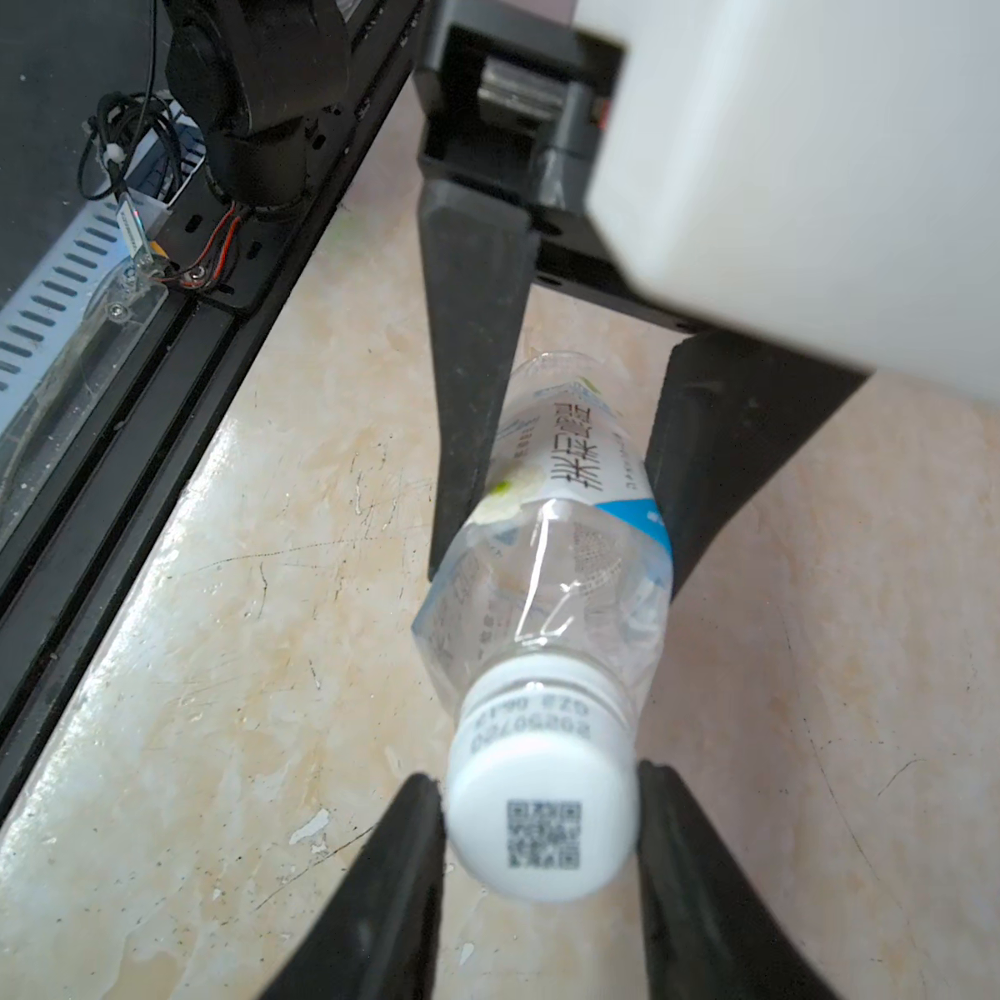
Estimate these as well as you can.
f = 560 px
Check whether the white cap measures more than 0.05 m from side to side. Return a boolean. false
